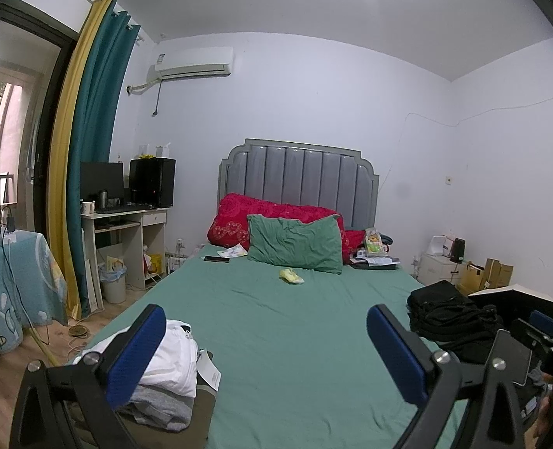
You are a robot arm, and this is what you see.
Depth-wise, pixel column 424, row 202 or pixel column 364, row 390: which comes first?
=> pixel column 364, row 390
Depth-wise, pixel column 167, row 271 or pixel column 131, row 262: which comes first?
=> pixel column 131, row 262
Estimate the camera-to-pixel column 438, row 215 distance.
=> 2.30 metres
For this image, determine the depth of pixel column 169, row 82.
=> 2.11 metres
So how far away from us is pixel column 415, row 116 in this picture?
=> 2.16 metres
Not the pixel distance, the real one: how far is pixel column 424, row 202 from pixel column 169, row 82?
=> 3.11 metres
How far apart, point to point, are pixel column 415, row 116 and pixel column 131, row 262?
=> 3.29 metres
